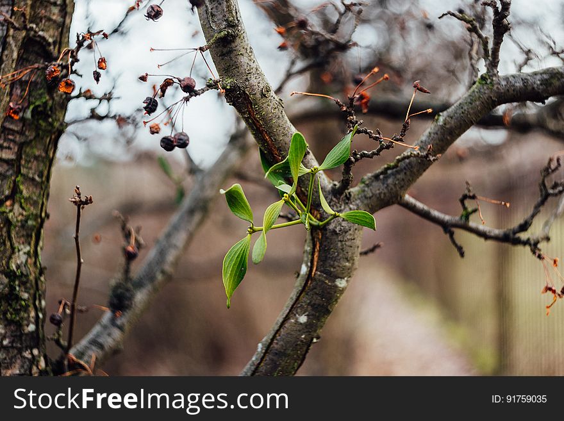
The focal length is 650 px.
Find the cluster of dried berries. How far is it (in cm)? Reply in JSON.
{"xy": [162, 91], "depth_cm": 35.0}
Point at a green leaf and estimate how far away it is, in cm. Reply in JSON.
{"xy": [235, 266], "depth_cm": 35.6}
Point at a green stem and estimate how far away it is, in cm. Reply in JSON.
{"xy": [277, 225], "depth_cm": 35.1}
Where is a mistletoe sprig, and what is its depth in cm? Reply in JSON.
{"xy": [286, 199], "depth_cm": 34.4}
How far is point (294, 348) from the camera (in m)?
0.410
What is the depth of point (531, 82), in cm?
40.7
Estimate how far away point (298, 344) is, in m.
0.409
